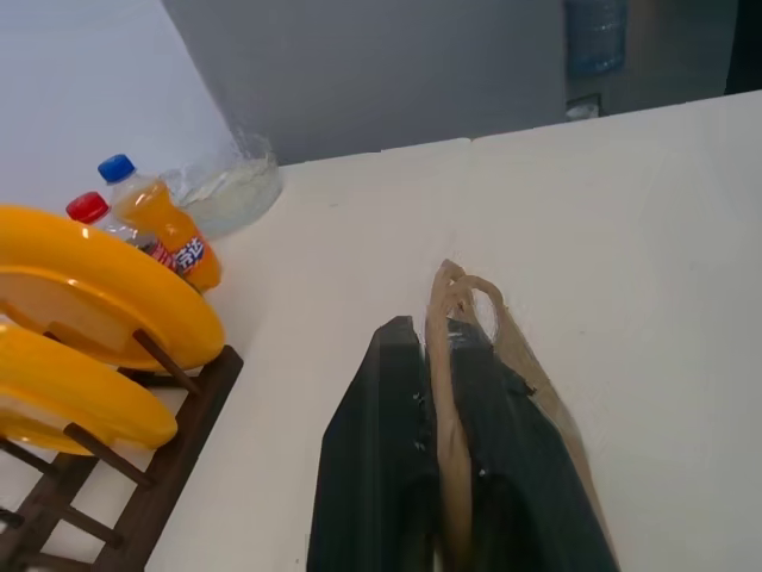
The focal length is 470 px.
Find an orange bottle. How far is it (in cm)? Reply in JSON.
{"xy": [141, 203], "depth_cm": 42.5}
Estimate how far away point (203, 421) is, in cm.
35.2
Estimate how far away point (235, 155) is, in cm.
66.4
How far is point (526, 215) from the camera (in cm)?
42.9
